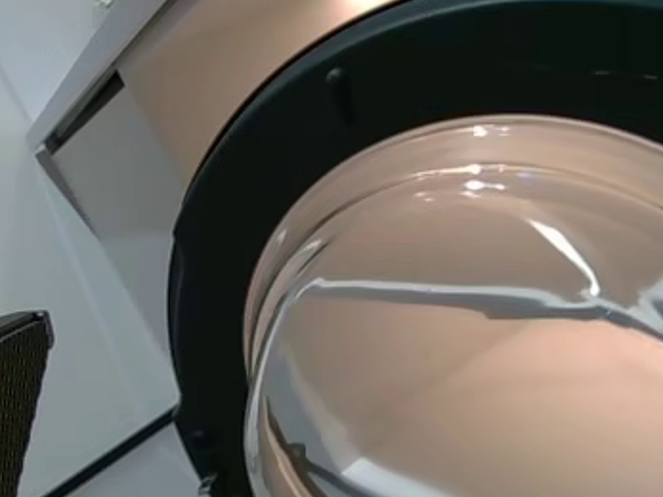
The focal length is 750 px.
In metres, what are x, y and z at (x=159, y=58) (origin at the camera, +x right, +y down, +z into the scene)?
(-0.220, -0.242, 0.949)

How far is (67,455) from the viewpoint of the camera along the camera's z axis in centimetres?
161.2

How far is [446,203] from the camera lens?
0.323 m

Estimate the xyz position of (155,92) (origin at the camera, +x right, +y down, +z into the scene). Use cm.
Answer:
(-22.6, -19.9, 95.2)

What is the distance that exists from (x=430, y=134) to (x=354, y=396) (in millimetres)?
134

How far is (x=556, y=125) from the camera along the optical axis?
12.50 inches

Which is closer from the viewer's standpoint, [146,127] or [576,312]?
[576,312]

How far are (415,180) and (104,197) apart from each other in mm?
1156

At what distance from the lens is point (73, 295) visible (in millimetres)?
1616

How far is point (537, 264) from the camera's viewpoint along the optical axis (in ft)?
1.029

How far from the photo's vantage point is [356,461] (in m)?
0.390

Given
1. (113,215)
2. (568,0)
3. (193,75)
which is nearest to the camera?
(568,0)

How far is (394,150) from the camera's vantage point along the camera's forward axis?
33.9cm

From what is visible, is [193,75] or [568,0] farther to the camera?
[193,75]

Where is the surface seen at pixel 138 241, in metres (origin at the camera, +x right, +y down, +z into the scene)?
(-0.357, -0.012, 1.367)

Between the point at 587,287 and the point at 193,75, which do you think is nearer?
the point at 587,287

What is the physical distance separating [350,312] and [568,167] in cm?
11.6

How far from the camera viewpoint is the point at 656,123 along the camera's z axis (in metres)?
0.306

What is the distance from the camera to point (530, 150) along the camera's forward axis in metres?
0.315

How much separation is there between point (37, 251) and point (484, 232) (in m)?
1.439

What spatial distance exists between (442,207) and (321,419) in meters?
0.128

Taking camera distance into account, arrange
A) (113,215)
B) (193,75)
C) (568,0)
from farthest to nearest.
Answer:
(113,215), (193,75), (568,0)

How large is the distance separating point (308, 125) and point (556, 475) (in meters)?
0.203
